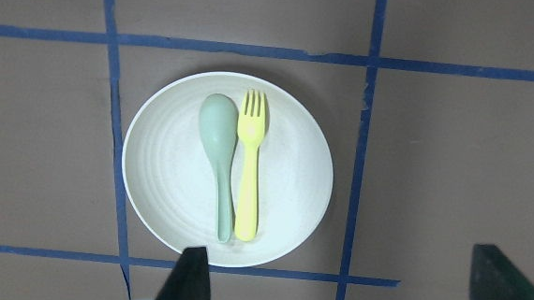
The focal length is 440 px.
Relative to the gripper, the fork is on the left.
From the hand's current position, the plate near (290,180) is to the left.
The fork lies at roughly 428 millimetres from the camera.
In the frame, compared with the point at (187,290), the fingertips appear higher.
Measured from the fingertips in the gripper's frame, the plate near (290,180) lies 35 millimetres left, 50 millimetres down and 280 millimetres forward.
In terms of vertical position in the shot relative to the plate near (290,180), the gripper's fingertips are further down.
